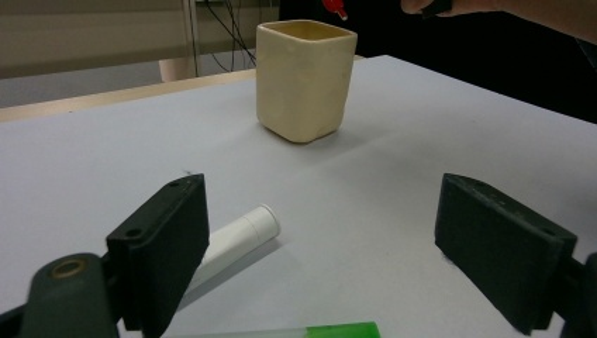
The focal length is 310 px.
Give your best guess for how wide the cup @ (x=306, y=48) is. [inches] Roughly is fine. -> 4 inches.
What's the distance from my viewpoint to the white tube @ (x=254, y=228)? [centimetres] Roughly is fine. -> 21 centimetres.
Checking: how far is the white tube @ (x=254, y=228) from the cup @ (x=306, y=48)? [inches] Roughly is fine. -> 6 inches.
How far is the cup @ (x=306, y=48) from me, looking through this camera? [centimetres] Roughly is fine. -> 27 centimetres.
